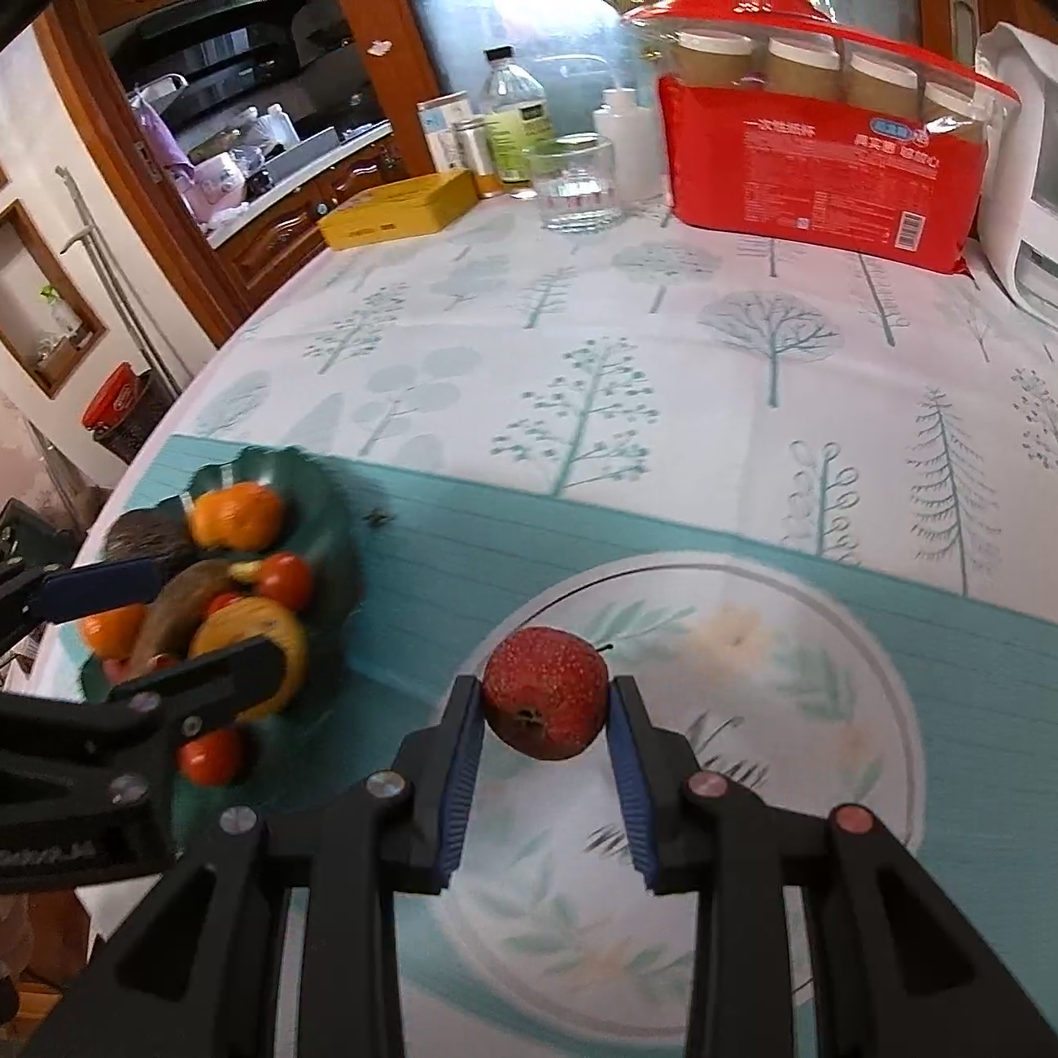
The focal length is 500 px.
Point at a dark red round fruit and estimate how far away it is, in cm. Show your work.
Location: (544, 677)
Opposite edges: (545, 627), (545, 759)
Span in pixels = 759 − 627 = 132 px
True span ≈ 3.2 cm
Depth = focal length × true span / span in pixels = 500 × 3.2 / 132 = 12.1 cm
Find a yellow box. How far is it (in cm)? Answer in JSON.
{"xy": [421, 203], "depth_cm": 42.4}
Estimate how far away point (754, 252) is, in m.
0.327
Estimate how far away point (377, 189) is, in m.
0.492
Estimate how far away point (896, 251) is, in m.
0.291
